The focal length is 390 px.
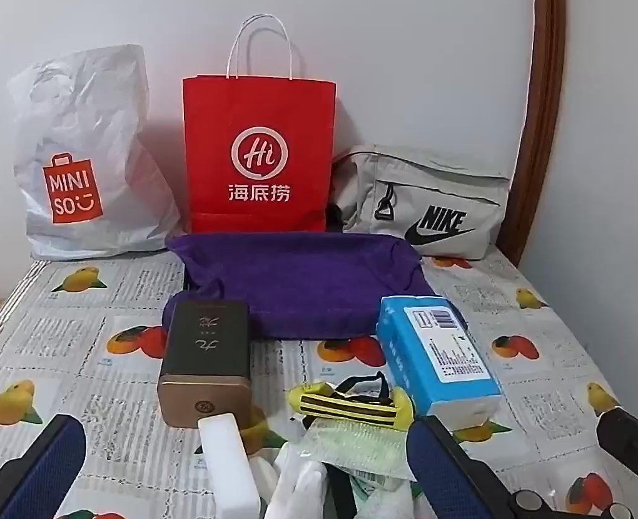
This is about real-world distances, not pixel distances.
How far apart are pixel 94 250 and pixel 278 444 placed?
1.360 feet

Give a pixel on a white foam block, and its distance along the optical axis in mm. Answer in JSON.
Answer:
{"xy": [230, 470], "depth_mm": 234}

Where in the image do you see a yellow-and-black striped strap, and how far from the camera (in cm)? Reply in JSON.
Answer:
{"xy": [346, 409], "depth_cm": 28.9}

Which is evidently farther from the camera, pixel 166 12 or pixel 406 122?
pixel 406 122

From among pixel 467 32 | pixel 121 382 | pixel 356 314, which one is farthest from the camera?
pixel 467 32

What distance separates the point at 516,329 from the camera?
0.53 meters

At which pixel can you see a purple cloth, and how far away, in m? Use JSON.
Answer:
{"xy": [298, 280], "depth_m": 0.549}

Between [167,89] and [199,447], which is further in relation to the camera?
[167,89]

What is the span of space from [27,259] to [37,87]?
454mm

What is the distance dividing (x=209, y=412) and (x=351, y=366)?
0.572 ft

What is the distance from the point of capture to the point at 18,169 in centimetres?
44.8

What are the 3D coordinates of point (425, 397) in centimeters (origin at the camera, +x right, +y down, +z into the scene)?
(10.2, 12.3, 33.0)

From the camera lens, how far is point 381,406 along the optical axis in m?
0.28

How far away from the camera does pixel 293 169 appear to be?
1.941ft

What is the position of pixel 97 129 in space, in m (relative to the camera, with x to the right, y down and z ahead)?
(-0.284, -0.184, 0.432)

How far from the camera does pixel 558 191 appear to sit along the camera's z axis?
0.74 meters

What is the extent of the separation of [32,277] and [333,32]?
66.2cm

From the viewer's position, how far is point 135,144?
474 mm

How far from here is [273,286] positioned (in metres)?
0.53

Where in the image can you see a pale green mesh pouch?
(354, 444)

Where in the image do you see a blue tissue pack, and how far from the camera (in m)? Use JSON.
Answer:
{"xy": [439, 355], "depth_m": 0.368}

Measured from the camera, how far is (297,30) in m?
0.60
